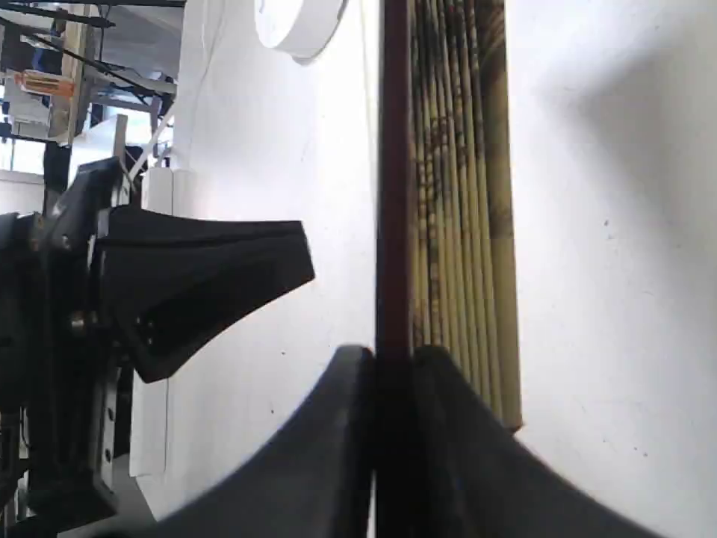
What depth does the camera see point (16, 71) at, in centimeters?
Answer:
In camera coordinates, point (16, 71) has a depth of 320.7 cm.
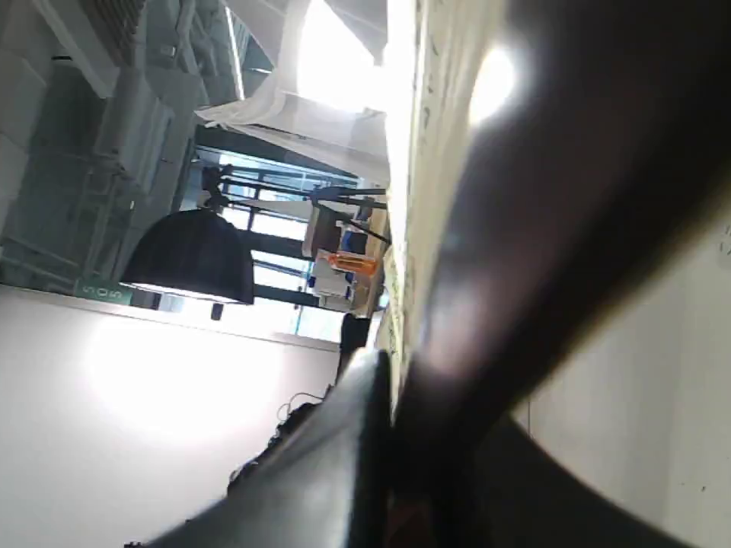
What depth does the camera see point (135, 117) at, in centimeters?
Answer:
In camera coordinates, point (135, 117) has a depth of 565.4 cm.
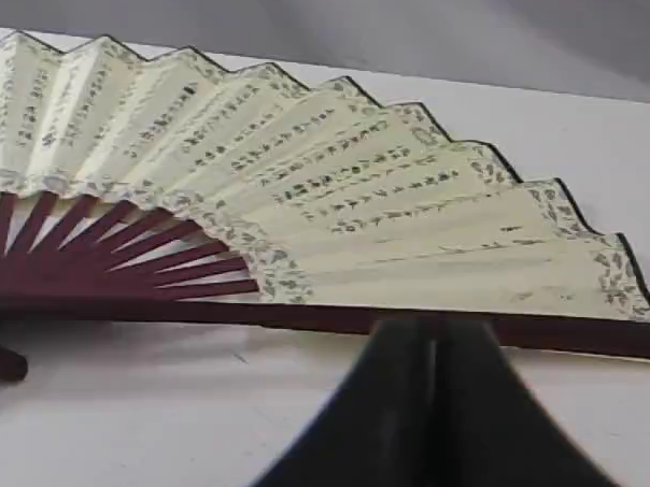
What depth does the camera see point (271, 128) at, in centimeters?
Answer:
In camera coordinates, point (271, 128) has a depth of 57.8 cm.
